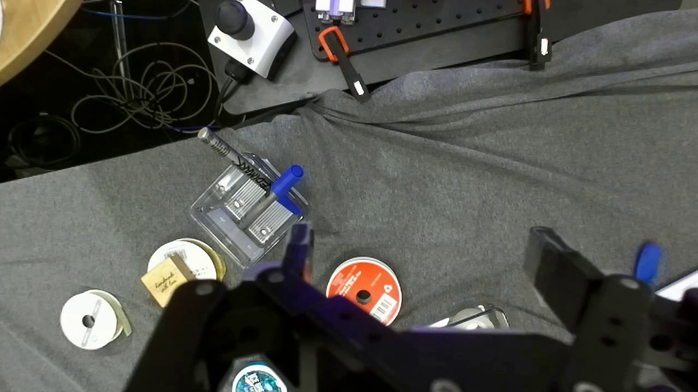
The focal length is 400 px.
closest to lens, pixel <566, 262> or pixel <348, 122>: pixel <566, 262>
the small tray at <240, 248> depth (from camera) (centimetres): 51.1
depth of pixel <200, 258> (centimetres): 57.0
